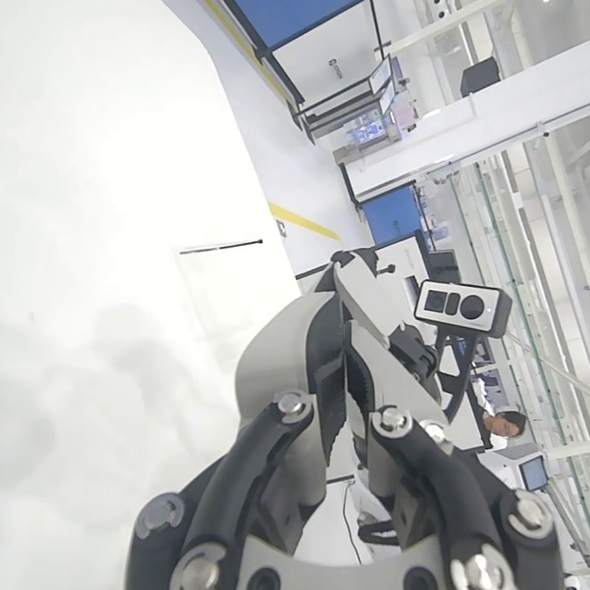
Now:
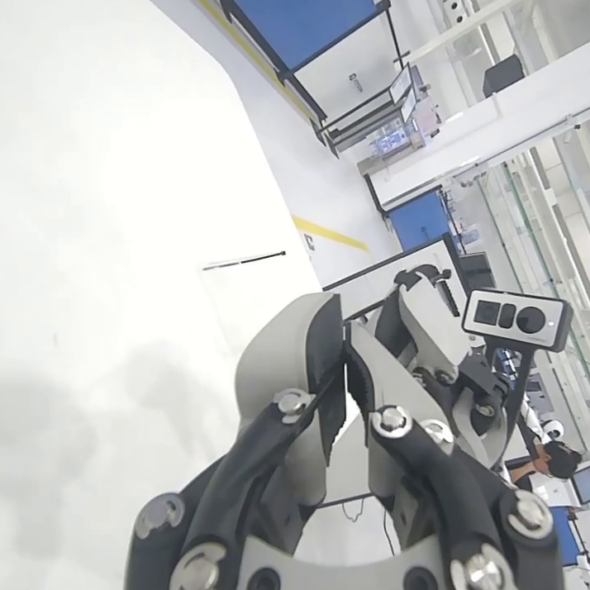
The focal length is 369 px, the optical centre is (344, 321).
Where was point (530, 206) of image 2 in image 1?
[498, 207]
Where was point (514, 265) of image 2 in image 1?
[480, 264]
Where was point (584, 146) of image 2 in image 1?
[551, 154]
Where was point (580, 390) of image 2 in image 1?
[533, 386]
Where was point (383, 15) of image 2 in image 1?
[367, 2]
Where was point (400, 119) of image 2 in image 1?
[378, 110]
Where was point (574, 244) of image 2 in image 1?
[536, 247]
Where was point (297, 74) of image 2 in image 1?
[276, 53]
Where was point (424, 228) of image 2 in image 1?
[396, 222]
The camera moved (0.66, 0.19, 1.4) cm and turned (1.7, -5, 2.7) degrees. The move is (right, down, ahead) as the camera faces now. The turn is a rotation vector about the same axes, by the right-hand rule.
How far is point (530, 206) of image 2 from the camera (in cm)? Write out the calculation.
In image 1: (498, 207)
Lens distortion: small
Without the rotation = (498, 207) rotated by (-1.7, 5, -2.7) degrees = (530, 206)
Shift in x = 530 − 530 = 0 px, too small to triangulate
Estimated depth ≈ 470.3 cm
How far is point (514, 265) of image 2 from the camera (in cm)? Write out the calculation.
In image 1: (480, 264)
Lens distortion: small
Without the rotation = (480, 264) rotated by (-1.7, 5, -2.7) degrees = (514, 266)
Shift in y = 266 − 265 = 1 px, too small to triangulate
Estimated depth ≈ 486.8 cm
